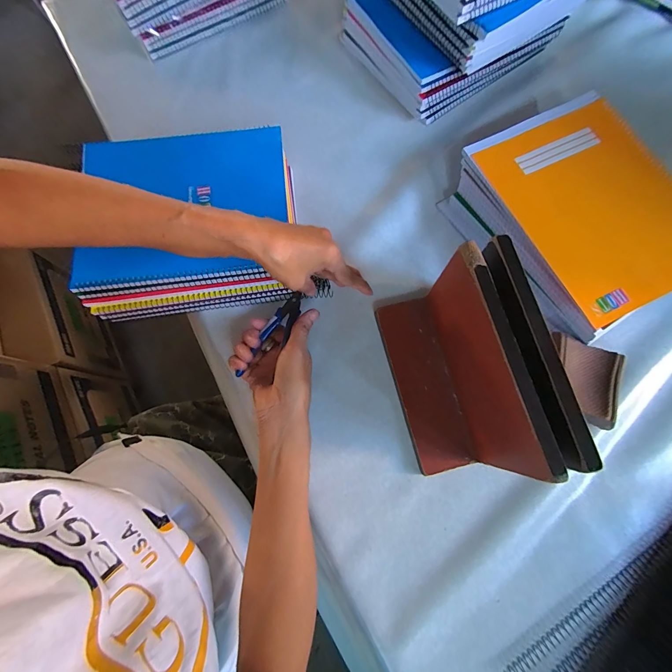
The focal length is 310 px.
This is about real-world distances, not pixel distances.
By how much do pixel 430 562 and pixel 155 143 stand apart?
0.61m

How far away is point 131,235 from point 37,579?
0.773 ft

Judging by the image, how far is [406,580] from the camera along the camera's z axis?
0.33 metres

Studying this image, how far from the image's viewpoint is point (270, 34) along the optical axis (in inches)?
21.19

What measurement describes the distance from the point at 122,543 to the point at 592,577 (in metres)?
0.45

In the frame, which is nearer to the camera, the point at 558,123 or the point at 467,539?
the point at 467,539

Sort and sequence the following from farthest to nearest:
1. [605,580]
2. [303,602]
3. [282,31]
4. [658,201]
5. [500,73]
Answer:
[282,31] > [500,73] > [658,201] > [605,580] > [303,602]

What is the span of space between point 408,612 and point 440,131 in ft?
2.03

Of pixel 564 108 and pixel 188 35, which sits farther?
pixel 188 35

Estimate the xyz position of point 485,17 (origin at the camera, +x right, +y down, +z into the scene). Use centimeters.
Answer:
(17.9, -38.0, 37.5)

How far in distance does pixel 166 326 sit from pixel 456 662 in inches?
58.31

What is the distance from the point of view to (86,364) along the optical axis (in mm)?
946

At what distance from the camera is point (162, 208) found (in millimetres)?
258

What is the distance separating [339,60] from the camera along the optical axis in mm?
516

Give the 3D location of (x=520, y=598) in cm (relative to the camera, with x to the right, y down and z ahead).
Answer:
(19.0, 27.0, 32.3)

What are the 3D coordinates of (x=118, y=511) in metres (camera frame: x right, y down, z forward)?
(-0.169, 0.137, 0.244)

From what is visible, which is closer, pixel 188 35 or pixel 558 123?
pixel 558 123

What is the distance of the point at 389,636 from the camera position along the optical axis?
12.43 inches

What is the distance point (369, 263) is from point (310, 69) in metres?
0.37

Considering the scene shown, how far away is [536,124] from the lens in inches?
16.06

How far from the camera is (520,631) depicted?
12.44 inches

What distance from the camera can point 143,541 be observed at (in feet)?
0.80

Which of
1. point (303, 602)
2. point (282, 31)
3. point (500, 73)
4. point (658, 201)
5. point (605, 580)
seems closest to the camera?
point (303, 602)
